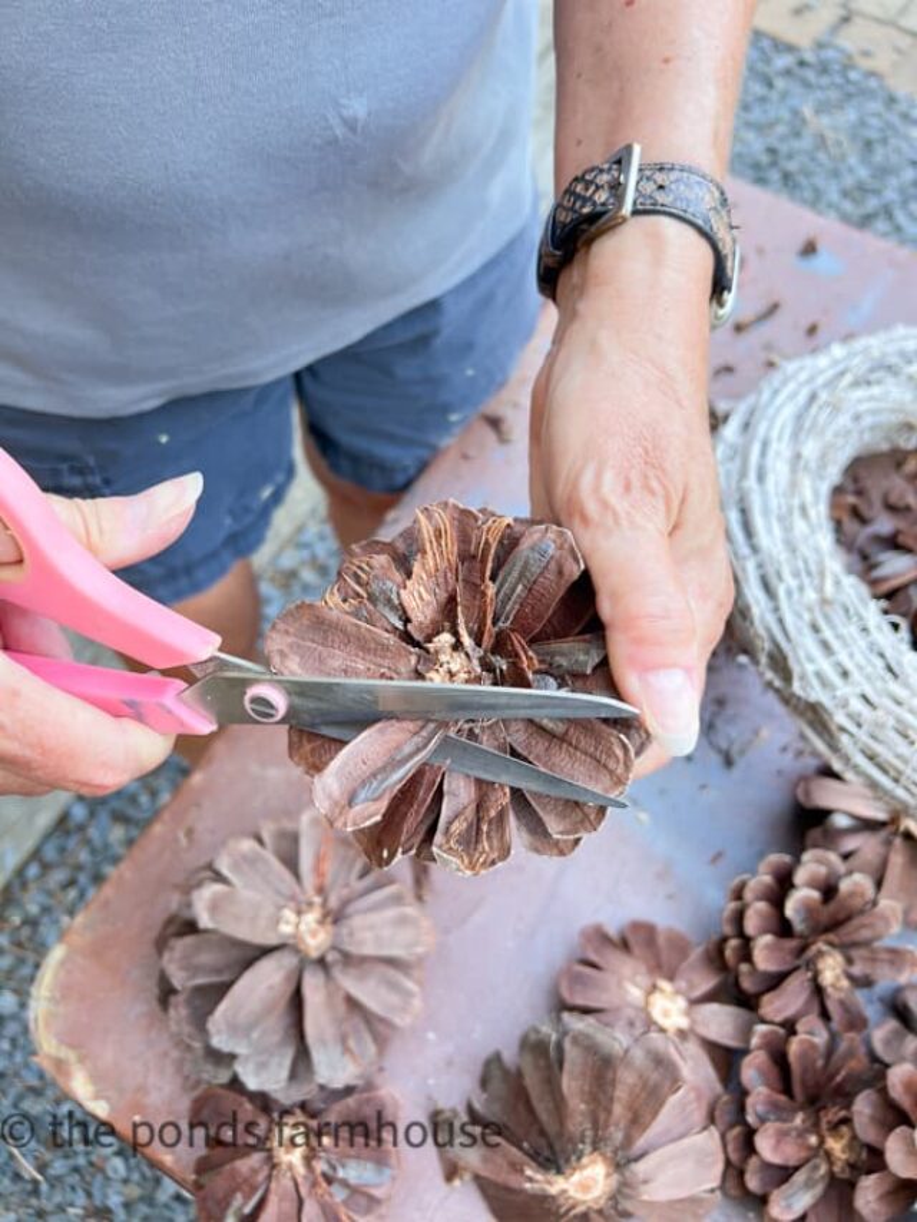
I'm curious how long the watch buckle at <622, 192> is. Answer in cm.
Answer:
Somewhere around 3.3 centimeters.
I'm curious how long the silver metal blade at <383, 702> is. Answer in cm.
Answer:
Somewhere around 11.2 centimeters.
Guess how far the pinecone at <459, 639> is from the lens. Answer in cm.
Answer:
44.9 centimeters.
